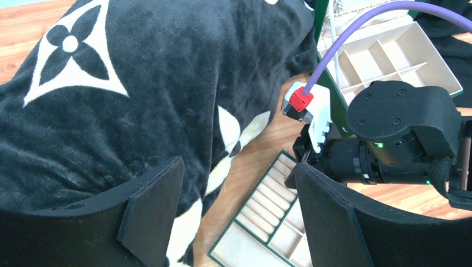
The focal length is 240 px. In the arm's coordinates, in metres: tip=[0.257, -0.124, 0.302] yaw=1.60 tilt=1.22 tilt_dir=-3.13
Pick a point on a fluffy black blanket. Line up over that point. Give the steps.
Fluffy black blanket: pixel (146, 83)
Where the gripper would land: (233, 202)
Gap right in the image ≈ -0.100 m
Gap up in the image ≈ 0.107 m
Image right, in the arm's axes = (cos(yaw), sin(yaw)) = (cos(1.60), sin(1.60)) = (-0.029, 1.000)
Image up, in the arm's axes = (-sin(yaw), cos(yaw)) = (-1.000, -0.029)
Move = gap right · image right + gap up · image up = -0.100 · (-0.029, 1.000) + 0.107 · (-1.000, -0.029) = (-0.104, -0.103) m
New position = tip + move = (0.257, -0.124) + (-0.104, -0.103) = (0.153, -0.227) m
Distance to move = √((-0.104)² + (-0.103)²) = 0.146 m
Lined up before the move (within 0.02 m)? 0.146 ≥ 0.02, so no
